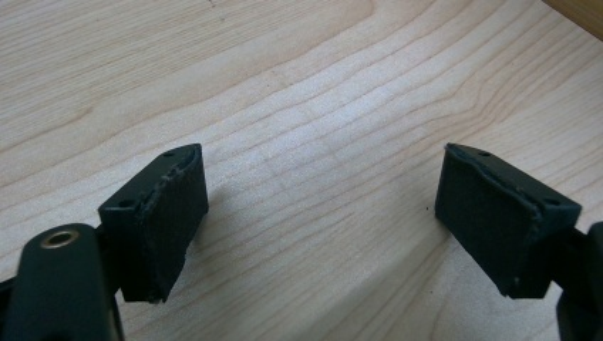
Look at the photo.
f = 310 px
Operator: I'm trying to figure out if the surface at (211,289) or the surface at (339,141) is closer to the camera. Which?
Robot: the surface at (211,289)
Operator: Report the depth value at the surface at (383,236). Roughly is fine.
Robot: 0.10 m
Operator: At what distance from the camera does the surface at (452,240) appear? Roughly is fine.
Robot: 0.10 m
